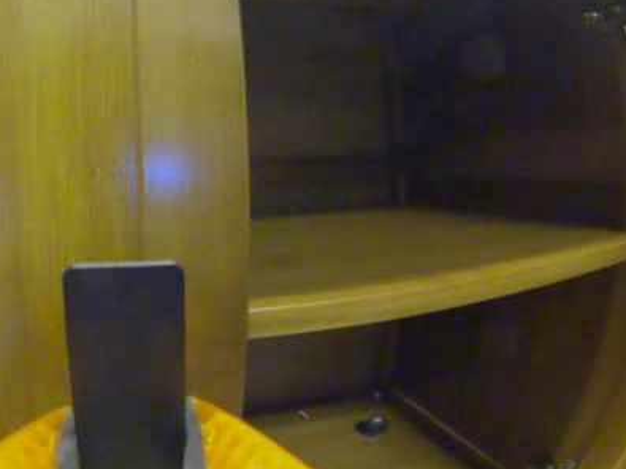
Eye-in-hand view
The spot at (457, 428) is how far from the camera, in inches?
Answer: around 21.5 inches
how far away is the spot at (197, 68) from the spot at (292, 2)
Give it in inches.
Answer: around 16.6 inches
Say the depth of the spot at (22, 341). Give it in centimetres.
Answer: around 15.1 centimetres
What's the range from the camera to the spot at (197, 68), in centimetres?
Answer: around 15.8 centimetres
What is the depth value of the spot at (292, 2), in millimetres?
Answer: around 512 millimetres
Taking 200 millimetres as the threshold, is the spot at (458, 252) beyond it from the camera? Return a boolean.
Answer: true
